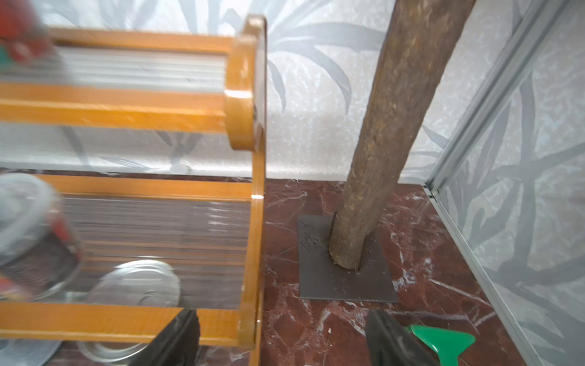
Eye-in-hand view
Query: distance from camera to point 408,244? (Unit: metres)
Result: Its depth is about 0.414 m.
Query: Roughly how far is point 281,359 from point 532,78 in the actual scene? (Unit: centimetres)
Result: They're about 53.7 cm apart.
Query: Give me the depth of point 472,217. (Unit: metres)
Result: The depth is 0.482 m.
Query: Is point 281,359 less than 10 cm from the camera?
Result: nope
